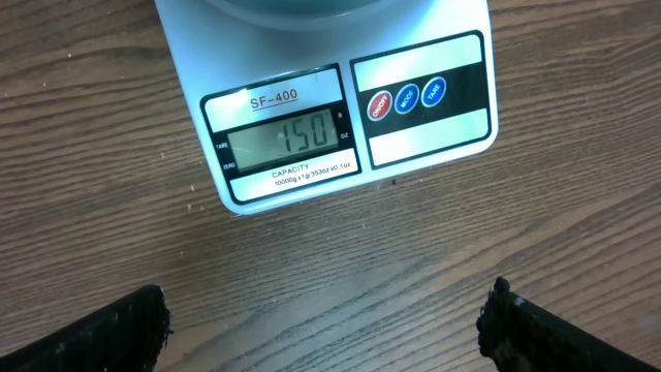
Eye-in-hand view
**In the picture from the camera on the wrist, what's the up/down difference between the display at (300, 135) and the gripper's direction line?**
2.2 centimeters up

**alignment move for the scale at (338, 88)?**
0.3 centimeters right, then 4.4 centimeters up

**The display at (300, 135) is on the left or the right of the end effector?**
left

